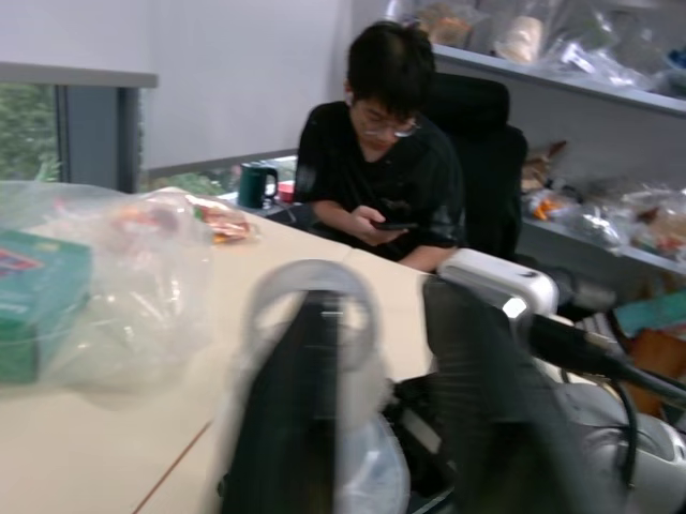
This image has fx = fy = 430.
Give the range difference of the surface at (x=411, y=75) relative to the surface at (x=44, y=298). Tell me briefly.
530mm farther.

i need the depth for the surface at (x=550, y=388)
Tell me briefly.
Roughly 67mm.

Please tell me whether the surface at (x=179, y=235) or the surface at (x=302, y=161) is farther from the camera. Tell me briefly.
The surface at (x=302, y=161).

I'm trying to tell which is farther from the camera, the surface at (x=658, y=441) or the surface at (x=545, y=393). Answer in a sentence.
I'd go with the surface at (x=658, y=441).

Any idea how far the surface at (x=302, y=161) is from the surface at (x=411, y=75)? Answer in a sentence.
The distance is about 334mm.

